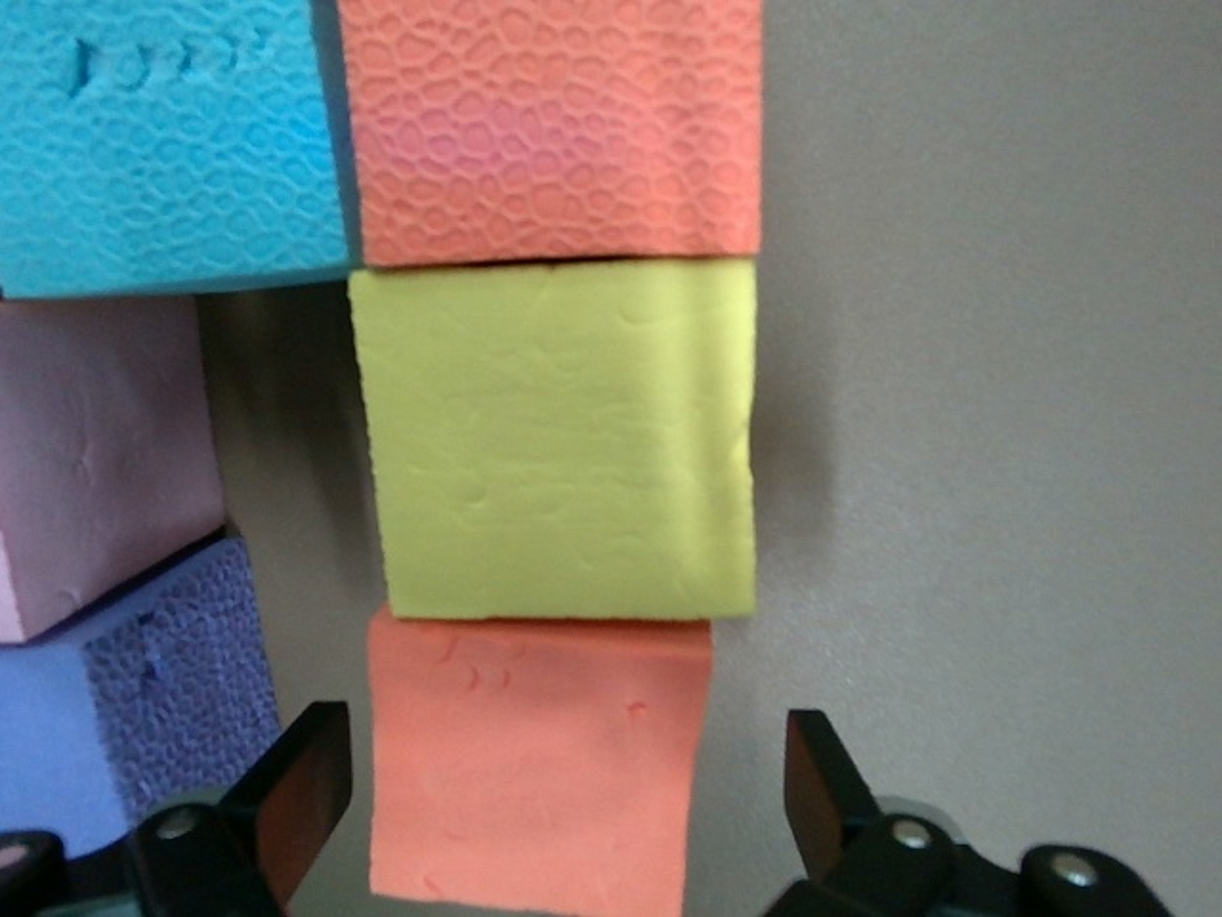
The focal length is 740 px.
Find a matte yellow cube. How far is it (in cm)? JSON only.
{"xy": [556, 440], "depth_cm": 11.3}
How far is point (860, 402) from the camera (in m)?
0.17
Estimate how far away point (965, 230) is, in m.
0.16
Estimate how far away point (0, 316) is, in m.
0.12
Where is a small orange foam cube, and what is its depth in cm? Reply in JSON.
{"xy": [537, 765], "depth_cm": 13.1}
